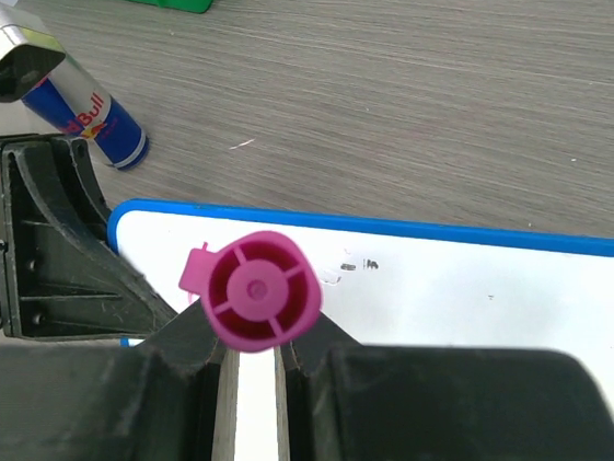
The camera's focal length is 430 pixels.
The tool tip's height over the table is 177 millimetres.
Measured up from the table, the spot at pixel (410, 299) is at 126 millimetres.
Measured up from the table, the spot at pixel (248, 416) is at 77 millimetres.
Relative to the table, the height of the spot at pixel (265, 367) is 96 millimetres.
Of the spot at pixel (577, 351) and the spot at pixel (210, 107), the spot at pixel (210, 107) is lower.
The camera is 316 millimetres above the table.
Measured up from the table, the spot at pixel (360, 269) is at 132 millimetres.
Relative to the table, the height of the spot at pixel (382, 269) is 133 millimetres.
